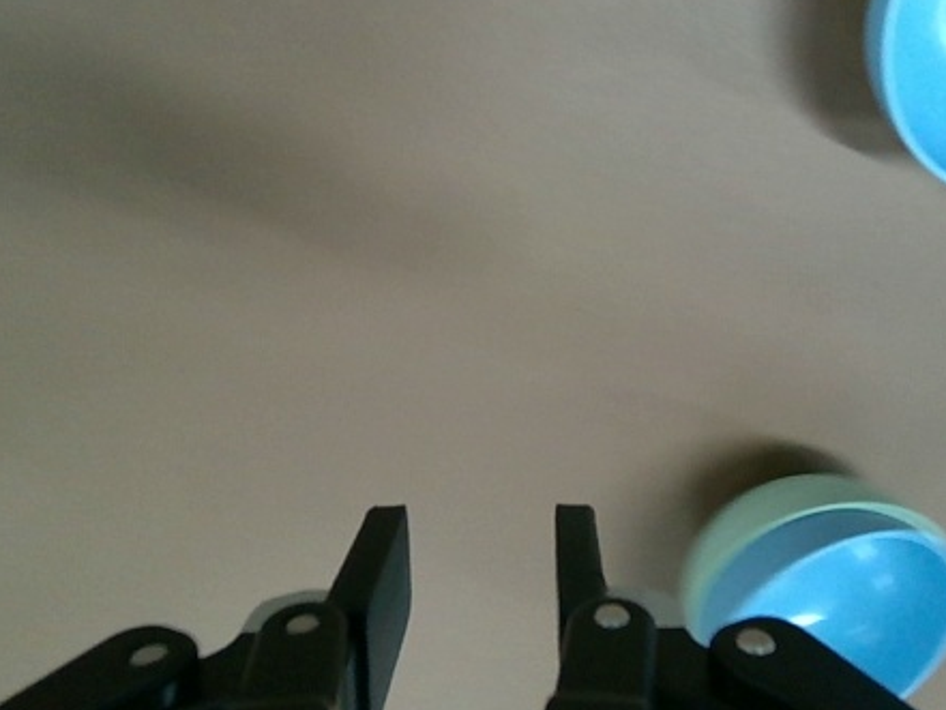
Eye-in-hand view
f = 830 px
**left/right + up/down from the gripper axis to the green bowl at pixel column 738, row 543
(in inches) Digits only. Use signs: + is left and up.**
[-4.1, -3.8]

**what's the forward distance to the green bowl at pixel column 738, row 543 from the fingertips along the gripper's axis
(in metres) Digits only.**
0.208

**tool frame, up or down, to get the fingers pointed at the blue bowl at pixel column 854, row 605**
down

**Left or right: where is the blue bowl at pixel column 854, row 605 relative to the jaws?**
right

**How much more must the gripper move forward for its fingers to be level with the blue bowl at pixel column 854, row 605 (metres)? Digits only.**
0.240

